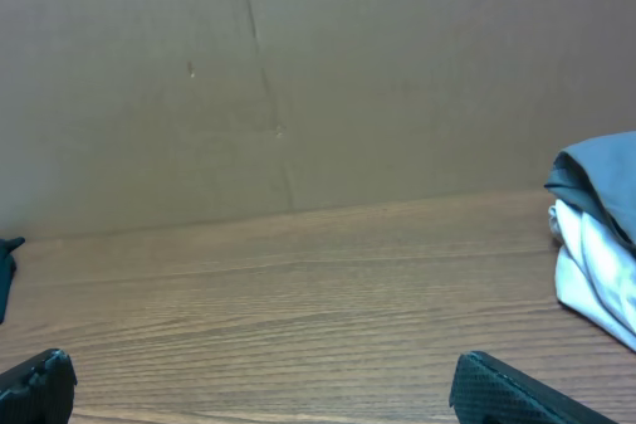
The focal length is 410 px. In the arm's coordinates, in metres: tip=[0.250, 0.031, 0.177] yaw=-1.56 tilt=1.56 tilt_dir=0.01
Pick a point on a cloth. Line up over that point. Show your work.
Cloth: at (608, 287)
Going straight down, the gripper lands: below the picture
Gap right in the picture ≈ 0.237 m
Gap up in the picture ≈ 0.186 m
Picture right, in the arm's axes = (cos(yaw), sin(yaw)) = (cos(-1.56), sin(-1.56)) = (0.011, -1.000)
Picture up, in the arm's axes = (-sin(yaw), cos(yaw)) = (1.000, 0.011)
Move = gap right × picture right + gap up × picture up = 0.237 × (0.011, -1.000) + 0.186 × (1.000, 0.011) = (0.189, -0.235) m
New position = tip + move = (0.250, 0.031) + (0.189, -0.235) = (0.439, -0.204) m
Distance to move = √(0.189² + (-0.235)²) = 0.302 m
Lined up to begin with (within 0.02 m)? 0.302 ≥ 0.02, so no
